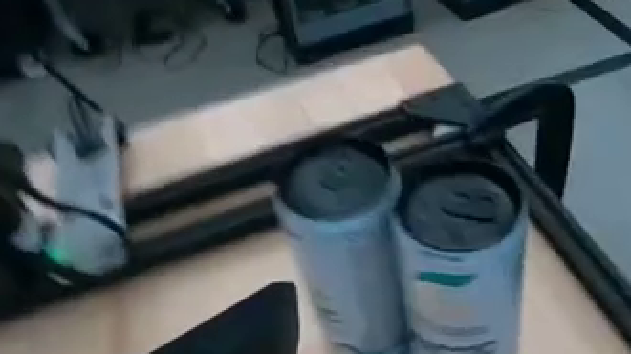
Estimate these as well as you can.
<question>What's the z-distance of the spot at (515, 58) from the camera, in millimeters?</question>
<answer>2086 millimeters</answer>
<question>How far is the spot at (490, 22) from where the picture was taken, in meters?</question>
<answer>2.291 meters</answer>
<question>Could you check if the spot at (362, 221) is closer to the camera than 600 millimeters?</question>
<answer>Yes</answer>
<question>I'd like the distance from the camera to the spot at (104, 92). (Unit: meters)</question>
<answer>2.234 meters</answer>
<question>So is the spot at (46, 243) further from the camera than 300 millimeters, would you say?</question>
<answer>Yes</answer>
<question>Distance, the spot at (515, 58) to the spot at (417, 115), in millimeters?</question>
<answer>1723 millimeters</answer>
